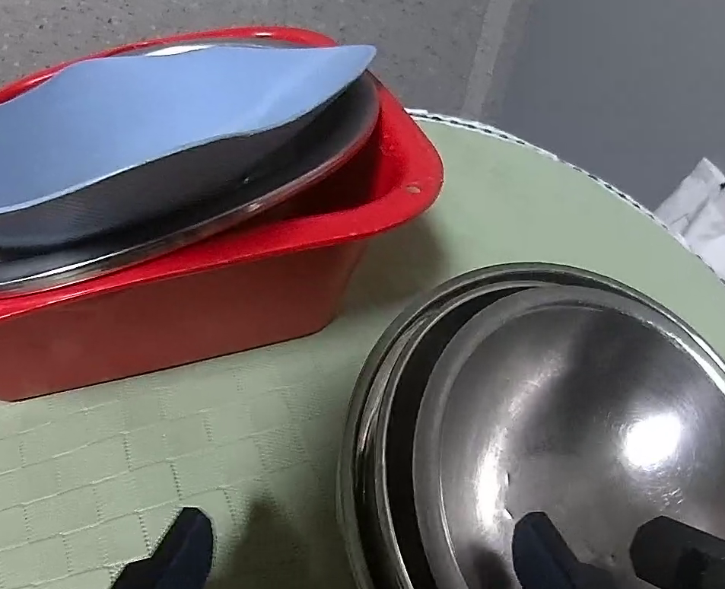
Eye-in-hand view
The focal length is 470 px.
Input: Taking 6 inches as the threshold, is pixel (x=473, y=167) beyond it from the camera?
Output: yep
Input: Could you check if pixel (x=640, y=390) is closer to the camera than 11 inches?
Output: yep
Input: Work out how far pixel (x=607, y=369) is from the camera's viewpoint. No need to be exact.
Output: Pixel (x=607, y=369) sits about 7 inches away.
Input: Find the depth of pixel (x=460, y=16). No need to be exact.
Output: The depth is 38 inches.
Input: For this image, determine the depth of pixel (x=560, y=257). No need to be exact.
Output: It's about 10 inches away.
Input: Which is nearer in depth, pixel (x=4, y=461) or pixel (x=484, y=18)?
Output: Should be pixel (x=4, y=461).
